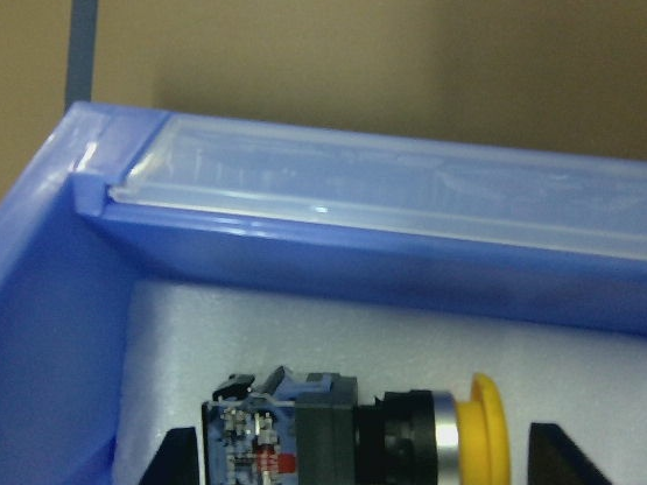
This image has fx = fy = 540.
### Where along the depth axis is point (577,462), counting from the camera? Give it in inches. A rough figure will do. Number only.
5

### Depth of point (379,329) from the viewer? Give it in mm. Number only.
171

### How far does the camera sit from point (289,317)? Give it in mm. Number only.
172

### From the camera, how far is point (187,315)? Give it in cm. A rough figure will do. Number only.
17

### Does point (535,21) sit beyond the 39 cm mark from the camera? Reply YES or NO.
NO

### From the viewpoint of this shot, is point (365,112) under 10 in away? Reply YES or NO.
YES

